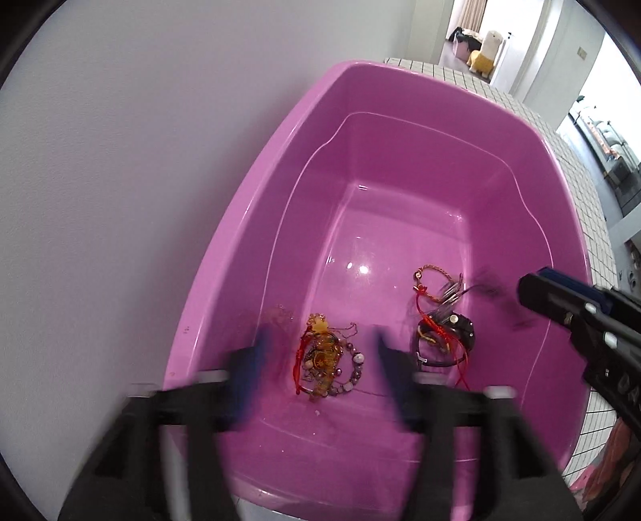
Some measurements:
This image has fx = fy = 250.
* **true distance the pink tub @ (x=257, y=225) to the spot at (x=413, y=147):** 237 millimeters.
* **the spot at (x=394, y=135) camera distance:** 256 millimeters.
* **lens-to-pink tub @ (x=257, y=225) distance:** 126 millimeters.
